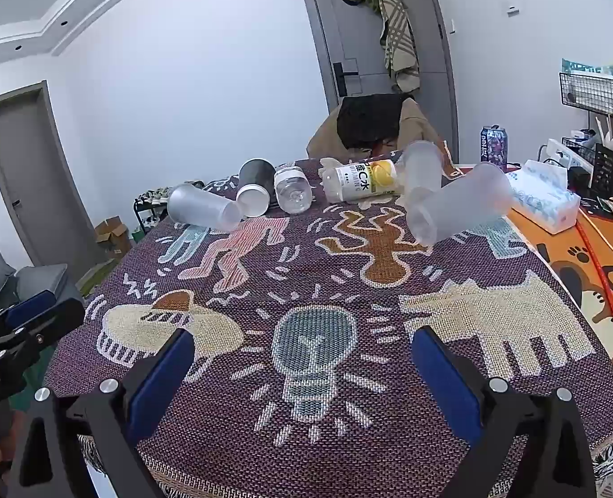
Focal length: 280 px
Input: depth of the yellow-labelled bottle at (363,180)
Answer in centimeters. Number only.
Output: 45.8
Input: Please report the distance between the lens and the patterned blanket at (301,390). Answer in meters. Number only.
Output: 0.202
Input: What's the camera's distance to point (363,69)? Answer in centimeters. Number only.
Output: 147.1
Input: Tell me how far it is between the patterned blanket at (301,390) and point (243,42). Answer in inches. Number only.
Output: 78.4
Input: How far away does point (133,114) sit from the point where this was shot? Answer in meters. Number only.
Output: 1.723
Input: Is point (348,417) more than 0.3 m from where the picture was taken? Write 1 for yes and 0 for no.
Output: 0
